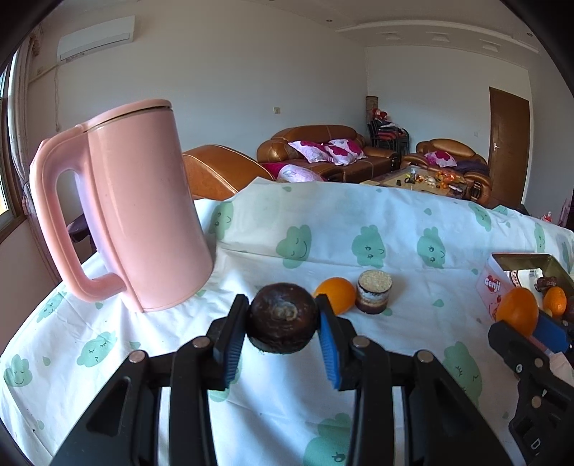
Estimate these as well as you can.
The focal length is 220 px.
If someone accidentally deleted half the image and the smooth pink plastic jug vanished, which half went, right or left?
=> Left
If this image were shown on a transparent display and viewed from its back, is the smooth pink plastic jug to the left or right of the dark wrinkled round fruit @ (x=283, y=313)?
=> Right
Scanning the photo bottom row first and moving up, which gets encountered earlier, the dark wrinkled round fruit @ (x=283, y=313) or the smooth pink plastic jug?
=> The dark wrinkled round fruit
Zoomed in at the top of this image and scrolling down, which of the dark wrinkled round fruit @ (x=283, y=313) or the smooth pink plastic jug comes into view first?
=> The smooth pink plastic jug
